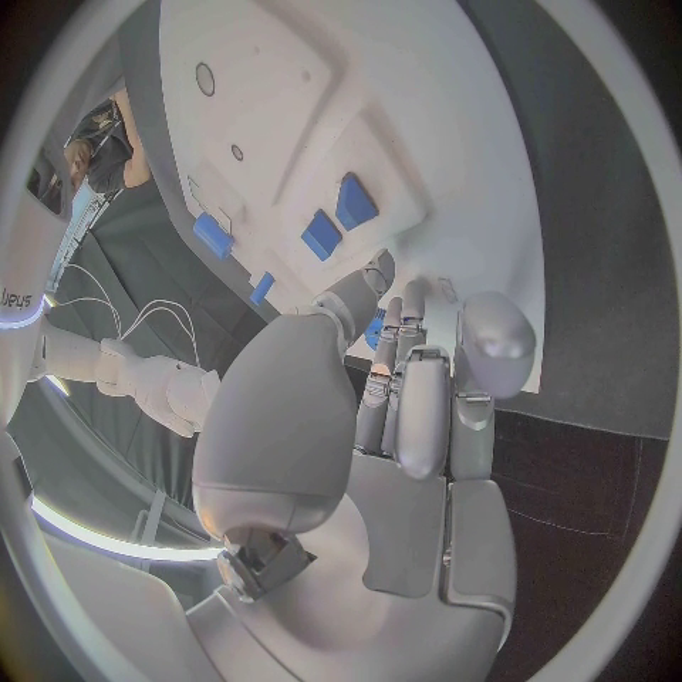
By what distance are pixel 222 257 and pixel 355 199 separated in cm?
26.8

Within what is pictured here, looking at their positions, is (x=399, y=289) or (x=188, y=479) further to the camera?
(x=188, y=479)

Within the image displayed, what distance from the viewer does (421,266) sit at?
117 millimetres

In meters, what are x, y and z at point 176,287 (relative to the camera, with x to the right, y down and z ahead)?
(-1.013, -0.267, 0.881)

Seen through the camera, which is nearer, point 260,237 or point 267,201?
point 267,201

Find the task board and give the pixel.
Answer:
(426, 128)

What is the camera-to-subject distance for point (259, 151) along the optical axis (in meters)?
0.10

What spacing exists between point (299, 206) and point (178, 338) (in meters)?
1.24

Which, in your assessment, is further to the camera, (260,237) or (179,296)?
(179,296)

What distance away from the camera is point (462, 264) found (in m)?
0.10

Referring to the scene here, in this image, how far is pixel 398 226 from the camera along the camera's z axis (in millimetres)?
95

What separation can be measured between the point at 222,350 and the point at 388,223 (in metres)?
1.26

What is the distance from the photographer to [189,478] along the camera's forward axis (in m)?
0.90

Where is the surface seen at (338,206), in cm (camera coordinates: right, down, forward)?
(-0.3, -5.5, 8.7)

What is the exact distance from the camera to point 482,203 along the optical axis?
0.07 m

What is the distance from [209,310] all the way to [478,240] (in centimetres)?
130.0

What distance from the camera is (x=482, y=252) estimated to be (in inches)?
3.24

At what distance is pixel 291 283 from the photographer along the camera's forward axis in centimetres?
23.3
